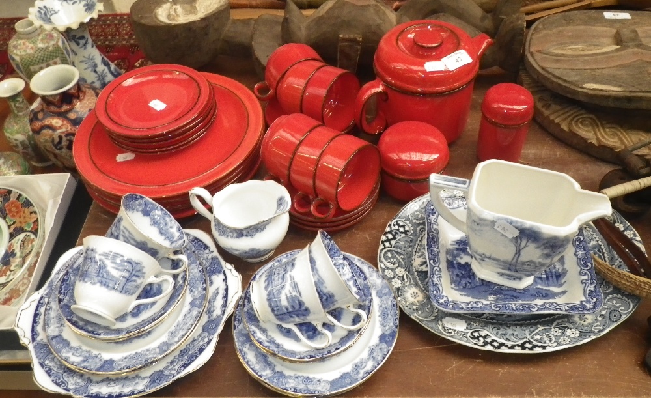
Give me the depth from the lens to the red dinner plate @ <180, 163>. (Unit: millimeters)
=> about 921mm
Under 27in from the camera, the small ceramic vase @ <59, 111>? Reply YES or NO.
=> NO
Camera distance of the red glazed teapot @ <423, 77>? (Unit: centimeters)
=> about 88.7cm
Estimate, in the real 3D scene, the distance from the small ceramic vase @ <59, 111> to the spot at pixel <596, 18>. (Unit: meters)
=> about 0.768m
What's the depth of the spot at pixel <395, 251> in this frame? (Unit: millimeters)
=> about 841mm
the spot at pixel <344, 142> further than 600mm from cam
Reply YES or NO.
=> YES
